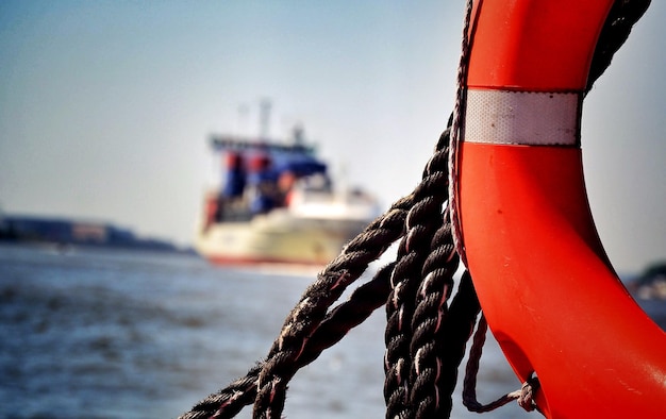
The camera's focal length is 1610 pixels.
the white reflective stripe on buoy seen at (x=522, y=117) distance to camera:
1.96 m
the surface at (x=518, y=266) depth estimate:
1.96 m
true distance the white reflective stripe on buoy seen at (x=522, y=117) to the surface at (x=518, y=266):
0.18 m
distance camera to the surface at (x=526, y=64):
1.96 m
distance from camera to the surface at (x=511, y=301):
1.96 m
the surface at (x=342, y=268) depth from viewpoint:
1.98 m
